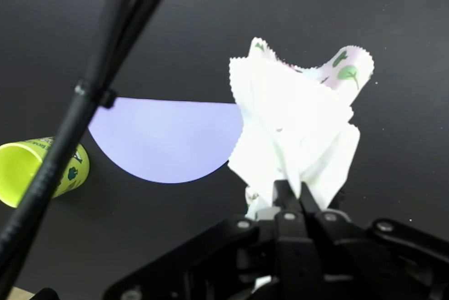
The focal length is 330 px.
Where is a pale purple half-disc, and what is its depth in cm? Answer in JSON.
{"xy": [168, 140], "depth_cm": 48.4}
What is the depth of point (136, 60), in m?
0.468
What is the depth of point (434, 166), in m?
0.438
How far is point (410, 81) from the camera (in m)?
0.421
